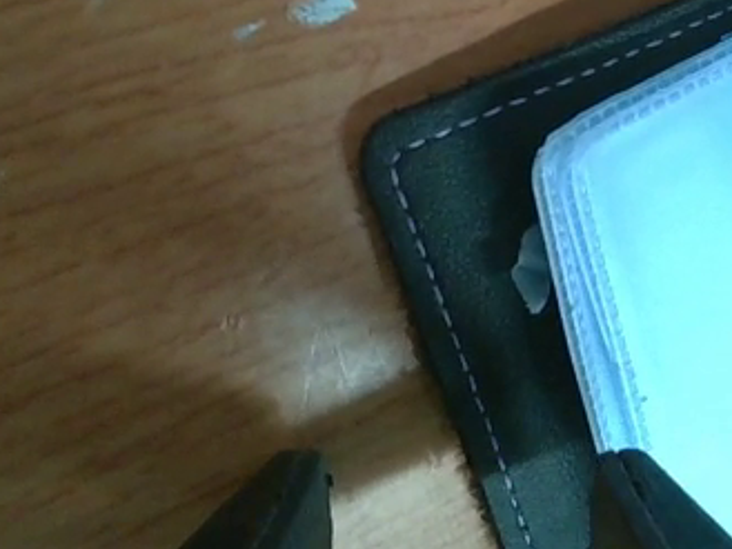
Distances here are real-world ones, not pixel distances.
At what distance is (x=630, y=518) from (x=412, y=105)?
46mm

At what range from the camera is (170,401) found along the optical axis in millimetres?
92

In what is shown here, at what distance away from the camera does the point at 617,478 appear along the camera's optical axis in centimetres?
8.6

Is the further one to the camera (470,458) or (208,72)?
(470,458)

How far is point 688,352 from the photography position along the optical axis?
9.9 centimetres

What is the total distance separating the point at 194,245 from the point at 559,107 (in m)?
0.042

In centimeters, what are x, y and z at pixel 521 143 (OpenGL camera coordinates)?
(1.7, 1.4, -9.4)

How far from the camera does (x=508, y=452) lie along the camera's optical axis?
106 mm

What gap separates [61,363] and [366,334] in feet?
0.102

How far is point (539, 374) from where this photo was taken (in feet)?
0.340

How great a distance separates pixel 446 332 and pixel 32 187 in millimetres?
45

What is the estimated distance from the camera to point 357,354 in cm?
9.8

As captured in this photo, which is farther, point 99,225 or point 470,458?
point 470,458

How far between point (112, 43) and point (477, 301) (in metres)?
0.047

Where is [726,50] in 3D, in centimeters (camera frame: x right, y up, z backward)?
(4.0, 2.5, -9.1)

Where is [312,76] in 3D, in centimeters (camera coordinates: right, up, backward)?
(-0.5, 2.0, -8.7)

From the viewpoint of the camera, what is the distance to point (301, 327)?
0.311 feet

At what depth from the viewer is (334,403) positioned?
99mm

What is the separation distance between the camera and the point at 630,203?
3.53 inches
